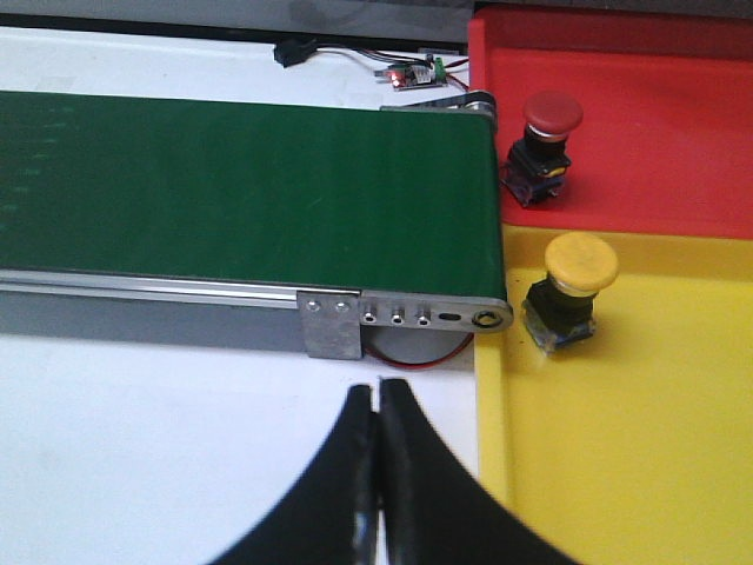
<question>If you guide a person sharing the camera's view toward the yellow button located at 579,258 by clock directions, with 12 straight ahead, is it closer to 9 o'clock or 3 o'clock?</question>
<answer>3 o'clock</answer>
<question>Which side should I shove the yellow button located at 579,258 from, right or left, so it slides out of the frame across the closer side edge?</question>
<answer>left</answer>
